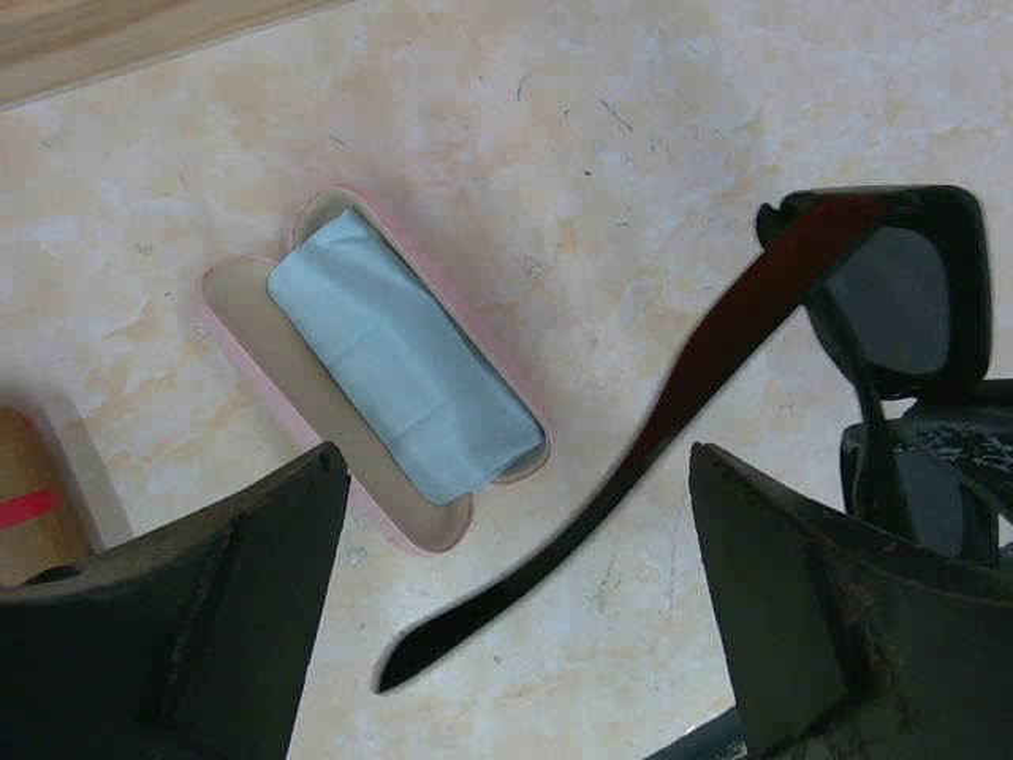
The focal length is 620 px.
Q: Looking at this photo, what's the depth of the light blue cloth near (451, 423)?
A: 11.8 in
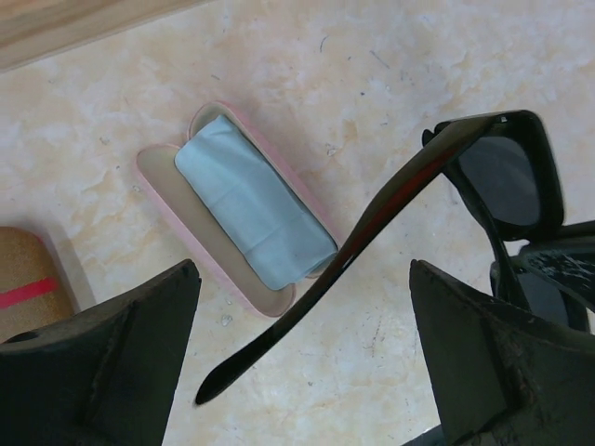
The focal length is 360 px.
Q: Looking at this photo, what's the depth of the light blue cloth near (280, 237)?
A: 11.7 in
